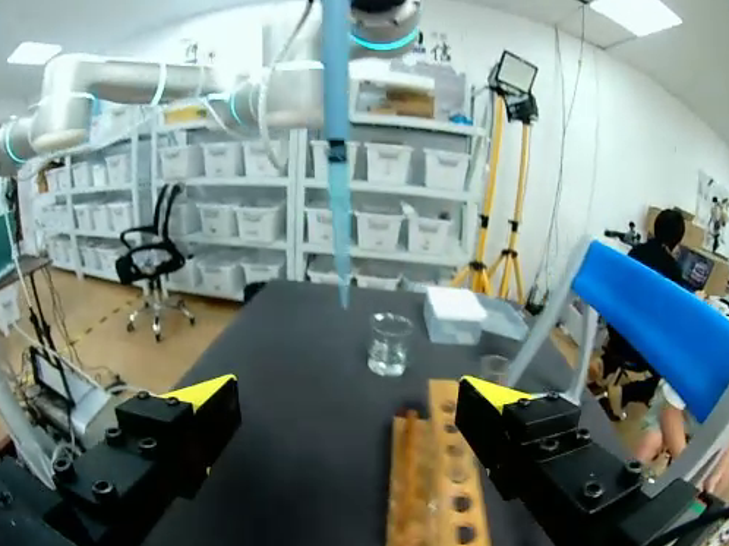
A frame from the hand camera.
Query: Find the depth of the spot at pixel <524, 248>.
Result: 2.35 m
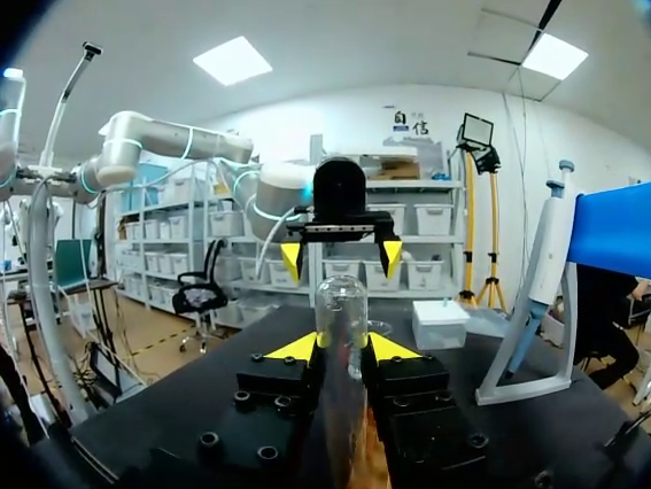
Query: Find the depth of the spot at pixel <539, 332>.
Result: 1.56 m
